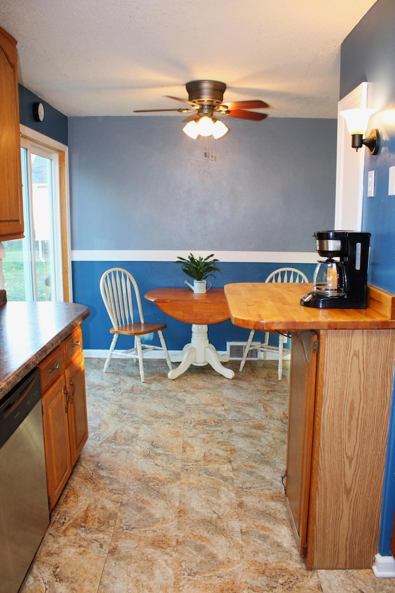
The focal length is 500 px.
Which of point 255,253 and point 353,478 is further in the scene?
point 255,253

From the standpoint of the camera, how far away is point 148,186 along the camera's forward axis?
437 centimetres

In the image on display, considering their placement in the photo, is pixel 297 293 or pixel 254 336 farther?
pixel 254 336

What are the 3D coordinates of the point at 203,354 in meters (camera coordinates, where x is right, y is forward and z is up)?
(0.05, 4.16, -0.48)

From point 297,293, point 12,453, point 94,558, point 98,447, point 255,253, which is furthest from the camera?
point 255,253

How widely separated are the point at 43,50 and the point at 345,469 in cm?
248

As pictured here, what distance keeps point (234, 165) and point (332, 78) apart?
4.49 feet

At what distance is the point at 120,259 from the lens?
4.47m

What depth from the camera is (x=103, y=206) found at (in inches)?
173

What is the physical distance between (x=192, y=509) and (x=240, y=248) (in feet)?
8.52

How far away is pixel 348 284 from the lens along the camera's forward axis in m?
1.98

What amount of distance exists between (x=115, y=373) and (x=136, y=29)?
8.71 ft

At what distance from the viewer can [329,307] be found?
195 centimetres

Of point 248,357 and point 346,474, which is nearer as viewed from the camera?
point 346,474

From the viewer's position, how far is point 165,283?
4488 mm

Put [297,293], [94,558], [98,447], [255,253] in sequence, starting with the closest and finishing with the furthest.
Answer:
[94,558], [297,293], [98,447], [255,253]

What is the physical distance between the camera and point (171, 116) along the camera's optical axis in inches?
168

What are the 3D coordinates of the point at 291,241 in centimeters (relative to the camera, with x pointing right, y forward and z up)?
(83, 442, 48)

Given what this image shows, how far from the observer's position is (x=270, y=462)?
2682mm

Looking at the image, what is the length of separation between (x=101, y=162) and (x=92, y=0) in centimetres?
236

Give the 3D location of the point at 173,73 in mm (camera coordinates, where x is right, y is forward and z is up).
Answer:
(-142, 3010, 1337)

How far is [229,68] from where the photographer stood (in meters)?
2.91

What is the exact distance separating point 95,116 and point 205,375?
2.39m
